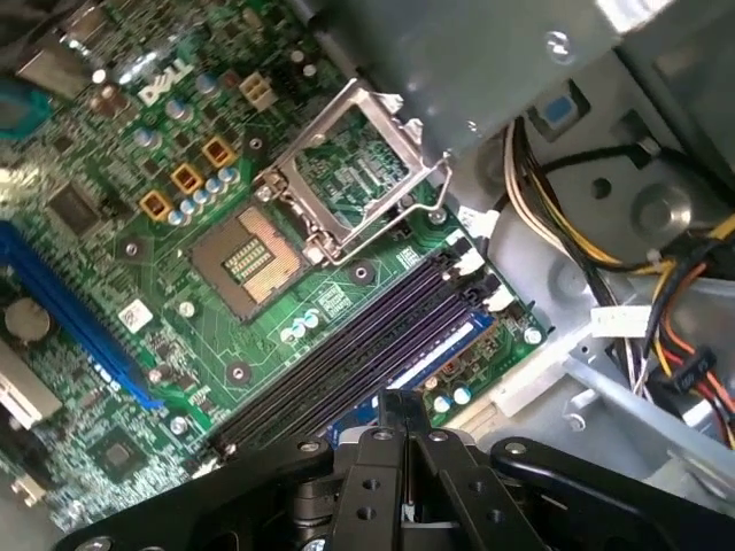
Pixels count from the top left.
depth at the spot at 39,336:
206 mm.
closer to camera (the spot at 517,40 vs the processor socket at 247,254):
The spot at 517,40.
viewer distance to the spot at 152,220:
206 mm.
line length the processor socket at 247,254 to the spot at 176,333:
51 mm.
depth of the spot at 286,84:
200 mm.
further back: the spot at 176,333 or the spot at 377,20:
The spot at 176,333.
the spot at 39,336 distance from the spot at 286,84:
161 mm.
